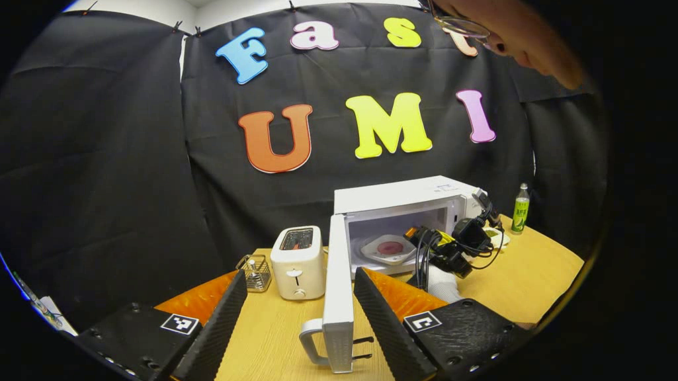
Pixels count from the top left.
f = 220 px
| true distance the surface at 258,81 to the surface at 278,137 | 30.1 cm |
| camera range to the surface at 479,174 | 82.0 cm |
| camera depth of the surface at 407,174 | 82.4 cm |
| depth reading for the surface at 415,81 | 78.2 cm |
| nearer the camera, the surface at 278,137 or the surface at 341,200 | the surface at 341,200 |
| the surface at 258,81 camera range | 72.4 cm |
